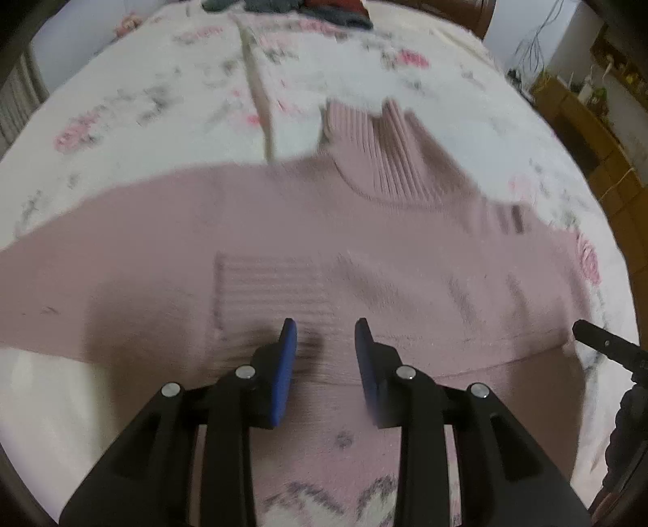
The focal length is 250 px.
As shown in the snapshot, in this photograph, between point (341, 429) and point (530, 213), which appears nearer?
point (341, 429)

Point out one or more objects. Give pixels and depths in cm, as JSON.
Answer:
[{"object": "pink sweater", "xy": [364, 251], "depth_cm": 18.6}]

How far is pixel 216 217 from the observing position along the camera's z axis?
0.567 feet

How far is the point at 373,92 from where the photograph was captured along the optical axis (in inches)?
12.24

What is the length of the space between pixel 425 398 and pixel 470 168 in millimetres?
296

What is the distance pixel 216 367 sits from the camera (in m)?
0.130

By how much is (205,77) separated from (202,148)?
19.4 centimetres

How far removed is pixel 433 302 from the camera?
17.6 cm

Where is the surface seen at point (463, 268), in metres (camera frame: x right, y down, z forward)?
(0.121, 0.002, 0.194)

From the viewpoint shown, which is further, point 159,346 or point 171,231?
point 171,231

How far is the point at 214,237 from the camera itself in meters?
0.166

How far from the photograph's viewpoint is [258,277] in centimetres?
16.1

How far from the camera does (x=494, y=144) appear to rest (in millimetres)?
288

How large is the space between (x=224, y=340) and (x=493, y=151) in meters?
0.411

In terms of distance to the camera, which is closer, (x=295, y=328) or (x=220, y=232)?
(x=295, y=328)

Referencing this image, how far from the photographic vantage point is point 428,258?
19.4 centimetres

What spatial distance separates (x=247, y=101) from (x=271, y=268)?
24.0 cm

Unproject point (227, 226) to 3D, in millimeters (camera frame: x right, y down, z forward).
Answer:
(-73, -30, 172)
